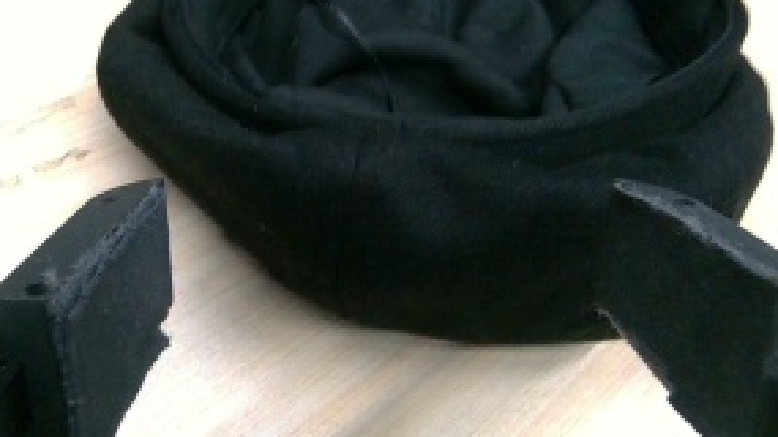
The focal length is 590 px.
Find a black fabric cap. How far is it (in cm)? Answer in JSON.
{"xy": [435, 47], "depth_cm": 20.0}
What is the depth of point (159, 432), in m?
0.154
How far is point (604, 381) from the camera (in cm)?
17.5
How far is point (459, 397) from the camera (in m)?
0.168
